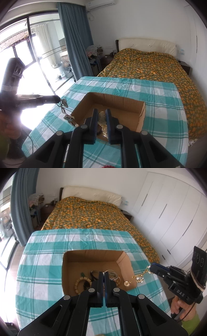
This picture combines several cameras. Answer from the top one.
Which of these is closer to the viewer: pixel <82, 64> or the gold ornament at <102, 118>?
=> The gold ornament at <102, 118>.
distance from camera to pixel <98, 146>?
=> Around 0.26 m.
depth check: pixel <104, 95> vs pixel <109, 44>, which is farther
=> Pixel <109, 44>.
distance from the gold ornament at <102, 118> to pixel <82, 64>?
=> Around 1.86 m.
In the actual world, pixel <91, 45> is how far from pixel <104, 95>?
=> Around 2.49 m.
please estimate depth for pixel <91, 45>
=> Around 2.44 m.
Work out how far pixel <40, 51> is from the camera's viewpoint.
=> Around 2.07 m.
